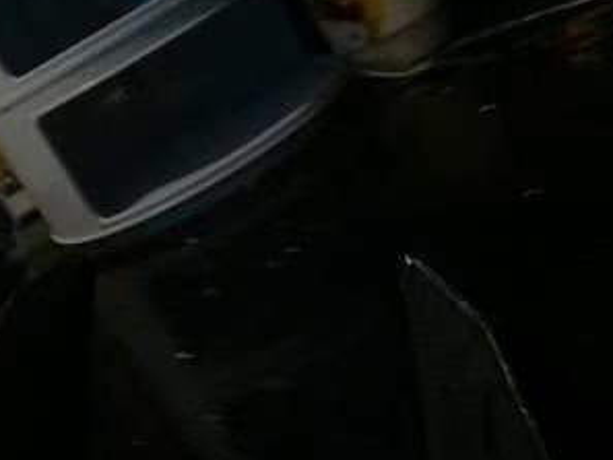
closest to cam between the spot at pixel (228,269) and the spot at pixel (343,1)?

The spot at pixel (228,269).

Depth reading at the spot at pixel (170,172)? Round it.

20 inches.

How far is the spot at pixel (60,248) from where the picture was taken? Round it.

21 inches.

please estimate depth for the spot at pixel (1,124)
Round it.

19 inches.

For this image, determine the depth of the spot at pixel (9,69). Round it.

18 inches.

